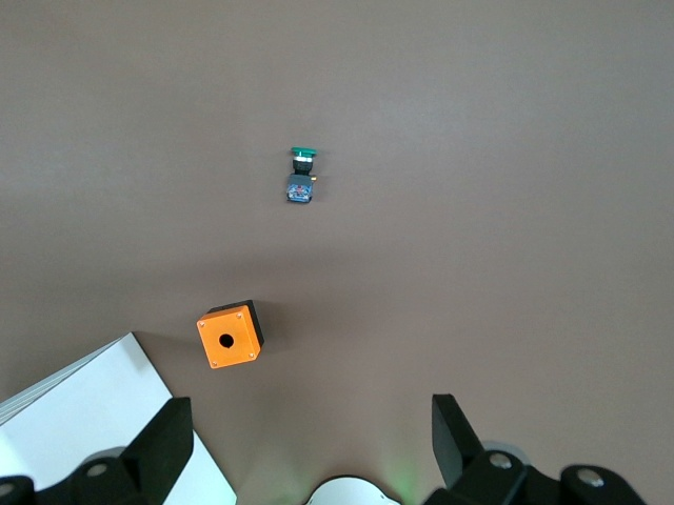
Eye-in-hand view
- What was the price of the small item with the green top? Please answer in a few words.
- The photo cannot tell.
- What depth would a depth sensor at the camera report for pixel 645,220? Roughly is fine.
- Approximately 617 mm.
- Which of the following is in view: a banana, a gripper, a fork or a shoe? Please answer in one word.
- Gripper
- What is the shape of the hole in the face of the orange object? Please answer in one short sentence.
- The hole is round.
